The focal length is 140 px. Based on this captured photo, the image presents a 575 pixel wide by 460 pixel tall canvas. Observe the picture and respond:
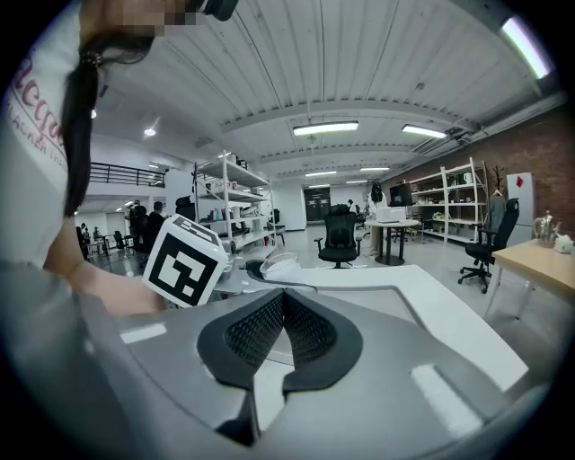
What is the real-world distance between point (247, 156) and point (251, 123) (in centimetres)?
138.0

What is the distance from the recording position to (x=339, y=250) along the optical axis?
5.525 ft

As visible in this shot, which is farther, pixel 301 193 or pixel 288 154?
pixel 301 193

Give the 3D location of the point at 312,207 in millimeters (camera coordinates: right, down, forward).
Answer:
(862, -763, 4864)

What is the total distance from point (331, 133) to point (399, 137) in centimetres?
169.9

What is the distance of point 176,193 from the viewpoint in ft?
17.023

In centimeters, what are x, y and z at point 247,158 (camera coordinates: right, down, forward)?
(-102.8, -174.4, 311.8)

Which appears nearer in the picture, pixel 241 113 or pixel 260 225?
pixel 241 113

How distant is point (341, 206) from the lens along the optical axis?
5.958 feet

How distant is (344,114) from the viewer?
70.44 inches

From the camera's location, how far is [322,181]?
4555 millimetres

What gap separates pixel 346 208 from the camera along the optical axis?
5.849 ft

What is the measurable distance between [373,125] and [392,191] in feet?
8.143

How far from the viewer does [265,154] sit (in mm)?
3397

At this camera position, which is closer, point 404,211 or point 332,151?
point 404,211

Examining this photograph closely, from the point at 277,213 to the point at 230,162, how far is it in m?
3.333

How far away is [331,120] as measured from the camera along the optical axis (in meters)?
2.006
